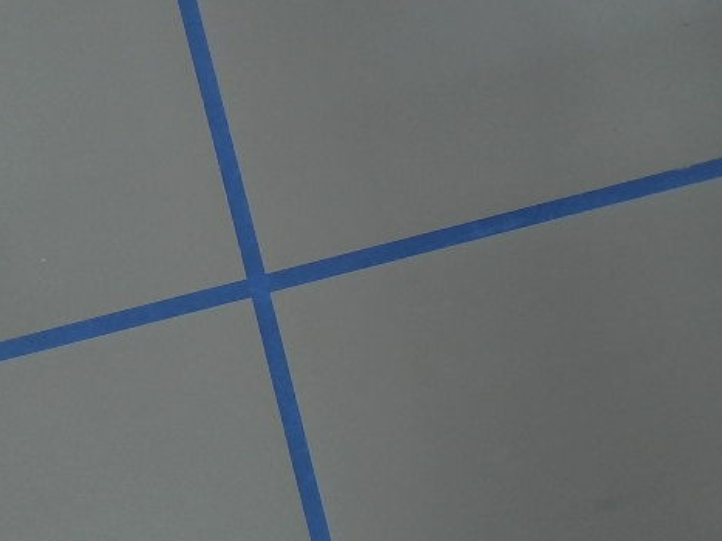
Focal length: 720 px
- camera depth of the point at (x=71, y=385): 375 millimeters
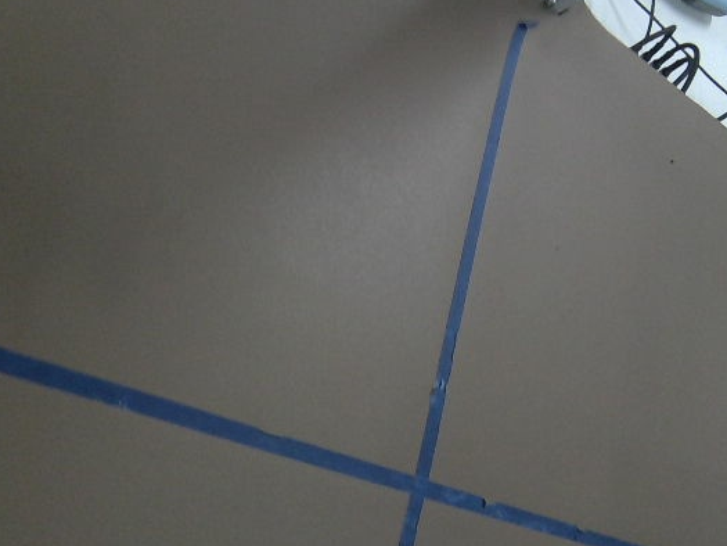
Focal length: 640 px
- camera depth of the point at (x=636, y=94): 540 millimeters
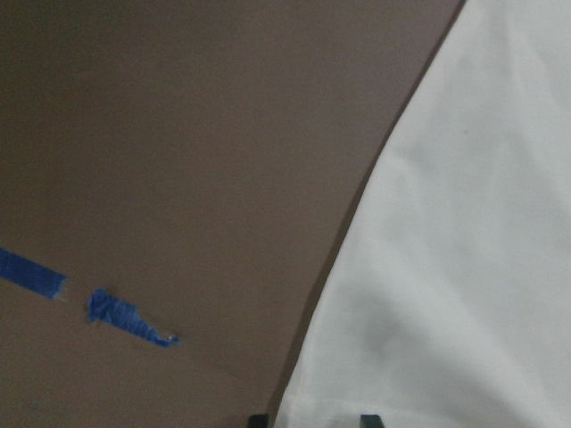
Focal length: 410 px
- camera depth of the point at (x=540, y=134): 168 millimeters
